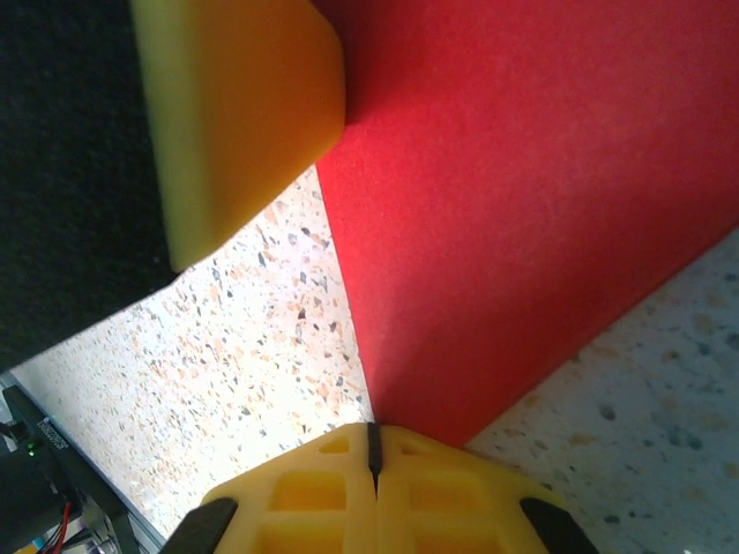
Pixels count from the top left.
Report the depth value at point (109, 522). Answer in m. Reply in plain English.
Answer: It's roughly 0.274 metres from the lens.
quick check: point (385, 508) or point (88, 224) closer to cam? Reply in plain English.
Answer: Closer: point (88, 224)
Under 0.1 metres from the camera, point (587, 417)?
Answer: Yes
